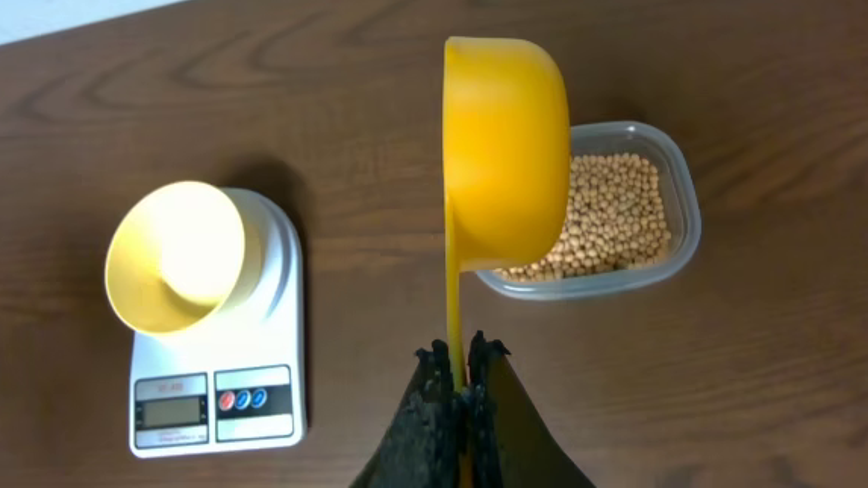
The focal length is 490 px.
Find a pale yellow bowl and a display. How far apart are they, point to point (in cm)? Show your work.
Pale yellow bowl: pixel (185, 246), depth ~ 41.6 cm
Display: pixel (171, 411), depth ~ 40.2 cm
Offset across the image ~ 13.5 cm
Depth offset = 41.6 - 40.2 = 1.4 cm
Distance = sqrt(offset across the image**2 + depth offset**2) = sqrt(13.5**2 + 1.4**2) = 13.6 cm
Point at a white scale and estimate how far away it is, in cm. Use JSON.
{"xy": [215, 381], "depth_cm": 40.1}
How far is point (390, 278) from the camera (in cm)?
42.4
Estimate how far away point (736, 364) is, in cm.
35.9
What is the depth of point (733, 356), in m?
0.361
